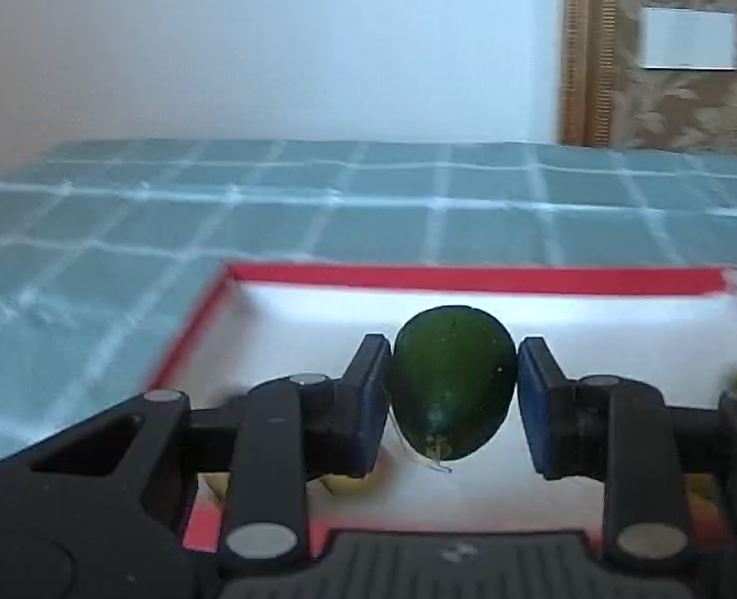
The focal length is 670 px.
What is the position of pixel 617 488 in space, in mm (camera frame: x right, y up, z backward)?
(28, -23, -73)

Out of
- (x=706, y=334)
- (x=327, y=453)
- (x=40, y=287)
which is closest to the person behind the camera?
(x=327, y=453)

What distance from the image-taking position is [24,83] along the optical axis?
83.2 cm

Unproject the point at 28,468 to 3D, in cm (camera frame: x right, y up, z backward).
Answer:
(-4.5, -2.3, -7.8)

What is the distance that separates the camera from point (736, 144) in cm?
93.1

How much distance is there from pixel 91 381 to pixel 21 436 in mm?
56

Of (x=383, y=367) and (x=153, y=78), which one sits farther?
(x=153, y=78)

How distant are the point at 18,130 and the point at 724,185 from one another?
36.28 inches

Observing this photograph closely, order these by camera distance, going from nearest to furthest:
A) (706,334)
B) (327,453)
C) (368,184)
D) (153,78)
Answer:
(327,453), (706,334), (368,184), (153,78)

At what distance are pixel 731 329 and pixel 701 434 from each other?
0.317 m

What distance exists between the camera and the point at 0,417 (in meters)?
0.319

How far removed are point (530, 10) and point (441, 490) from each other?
0.806 m

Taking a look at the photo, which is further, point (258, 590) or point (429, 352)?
point (429, 352)

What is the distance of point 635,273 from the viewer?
0.371 m

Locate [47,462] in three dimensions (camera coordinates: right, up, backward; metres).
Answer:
(-0.045, -0.024, -0.084)

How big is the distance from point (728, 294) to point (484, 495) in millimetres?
209

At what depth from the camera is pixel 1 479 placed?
0.072m

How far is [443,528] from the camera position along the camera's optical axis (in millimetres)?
259

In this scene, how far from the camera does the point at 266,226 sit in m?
0.526

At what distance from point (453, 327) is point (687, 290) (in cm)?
28.7

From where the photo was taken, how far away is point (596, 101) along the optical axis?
2.829ft

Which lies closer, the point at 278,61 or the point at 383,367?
the point at 383,367

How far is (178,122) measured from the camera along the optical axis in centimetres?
89.2
